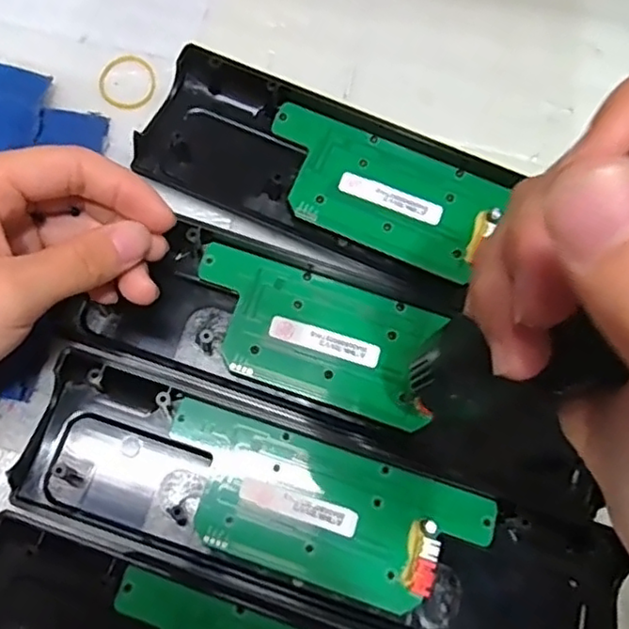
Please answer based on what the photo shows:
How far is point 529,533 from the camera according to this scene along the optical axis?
281 mm

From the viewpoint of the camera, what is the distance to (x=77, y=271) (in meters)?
0.214

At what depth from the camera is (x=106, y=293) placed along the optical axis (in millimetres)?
249

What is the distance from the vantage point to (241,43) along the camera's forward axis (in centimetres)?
33.2

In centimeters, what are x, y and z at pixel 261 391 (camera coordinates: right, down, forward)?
(-2.4, 3.5, 28.3)

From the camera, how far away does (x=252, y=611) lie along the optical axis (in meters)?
0.249

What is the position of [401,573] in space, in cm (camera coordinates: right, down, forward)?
(3.4, 10.4, 26.1)

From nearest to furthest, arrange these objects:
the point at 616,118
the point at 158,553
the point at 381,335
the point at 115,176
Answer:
the point at 616,118 < the point at 115,176 < the point at 158,553 < the point at 381,335

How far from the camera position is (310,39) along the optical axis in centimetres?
34.1

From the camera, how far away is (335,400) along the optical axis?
0.921 feet

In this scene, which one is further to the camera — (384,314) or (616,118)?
(384,314)

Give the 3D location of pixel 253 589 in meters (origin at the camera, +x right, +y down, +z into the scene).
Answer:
(-0.025, 0.110, 0.252)

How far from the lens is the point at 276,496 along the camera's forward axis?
0.865ft

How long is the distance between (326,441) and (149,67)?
20.9cm

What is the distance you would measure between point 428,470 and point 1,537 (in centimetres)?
17.9

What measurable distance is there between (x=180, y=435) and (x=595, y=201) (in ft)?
0.661

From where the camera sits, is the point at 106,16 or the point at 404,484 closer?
the point at 404,484

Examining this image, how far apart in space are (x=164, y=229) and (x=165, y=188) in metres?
0.070

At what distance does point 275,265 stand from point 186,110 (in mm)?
92

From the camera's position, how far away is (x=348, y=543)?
10.31 inches

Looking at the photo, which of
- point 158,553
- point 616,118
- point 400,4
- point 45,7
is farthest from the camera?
point 400,4

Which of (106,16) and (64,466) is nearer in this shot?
(64,466)

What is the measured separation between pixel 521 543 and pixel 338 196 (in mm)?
171
